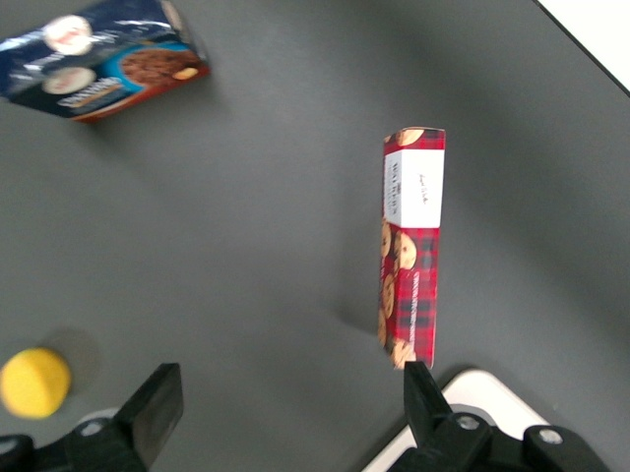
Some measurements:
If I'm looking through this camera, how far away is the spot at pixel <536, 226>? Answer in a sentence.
The estimated depth of the spot at pixel <536, 226> from the camera is 0.454 m.
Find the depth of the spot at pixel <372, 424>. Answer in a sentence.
The spot at pixel <372, 424> sits 0.487 m from the camera.
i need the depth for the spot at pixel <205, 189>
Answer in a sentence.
Seen from the camera, the spot at pixel <205, 189> lies at a depth of 0.439 m.
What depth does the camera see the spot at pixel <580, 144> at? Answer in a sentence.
From the lens, the spot at pixel <580, 144> is about 0.440 m away.
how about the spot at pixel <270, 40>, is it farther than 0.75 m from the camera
no
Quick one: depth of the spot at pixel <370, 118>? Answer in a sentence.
The photo places the spot at pixel <370, 118> at a depth of 0.432 m.
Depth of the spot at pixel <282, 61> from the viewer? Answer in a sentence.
The camera sees the spot at pixel <282, 61> at a depth of 0.420 m.
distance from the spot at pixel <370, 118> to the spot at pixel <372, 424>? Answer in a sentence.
In the real scene, the spot at pixel <370, 118> and the spot at pixel <372, 424> are separated by 0.378 m, point to point.
